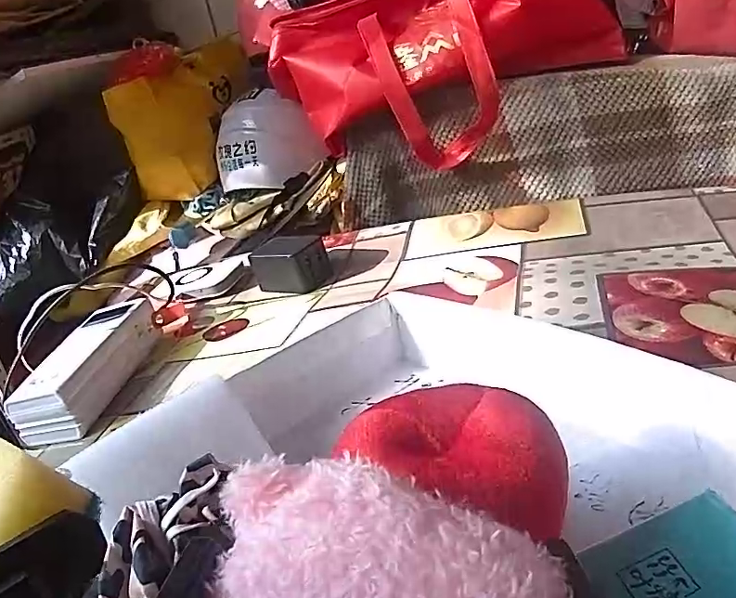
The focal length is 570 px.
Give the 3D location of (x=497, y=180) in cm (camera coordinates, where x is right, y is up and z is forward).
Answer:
(14.8, 14.0, 64.7)

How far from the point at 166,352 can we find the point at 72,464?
23.8 cm

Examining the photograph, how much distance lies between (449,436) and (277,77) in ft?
2.166

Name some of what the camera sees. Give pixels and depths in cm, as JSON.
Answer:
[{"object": "red plush apple", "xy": [458, 448], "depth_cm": 13.8}]

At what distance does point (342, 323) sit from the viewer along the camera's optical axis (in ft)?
1.005

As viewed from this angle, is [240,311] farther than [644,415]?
Yes

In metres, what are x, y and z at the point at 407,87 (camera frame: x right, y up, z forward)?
(0.043, 0.236, 0.605)

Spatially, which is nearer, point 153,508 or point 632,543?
point 632,543

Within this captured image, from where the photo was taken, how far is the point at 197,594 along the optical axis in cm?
8.8

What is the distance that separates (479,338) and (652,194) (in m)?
0.316

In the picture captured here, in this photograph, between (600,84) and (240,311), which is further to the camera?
(600,84)

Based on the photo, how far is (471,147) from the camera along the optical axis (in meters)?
0.607

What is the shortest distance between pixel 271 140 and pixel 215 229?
15.9 centimetres

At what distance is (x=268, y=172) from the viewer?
2.693 feet

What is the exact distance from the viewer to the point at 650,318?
11.74 inches

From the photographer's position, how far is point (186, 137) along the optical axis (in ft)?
2.801

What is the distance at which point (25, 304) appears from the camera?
0.919m

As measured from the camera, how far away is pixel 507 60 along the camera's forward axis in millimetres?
574
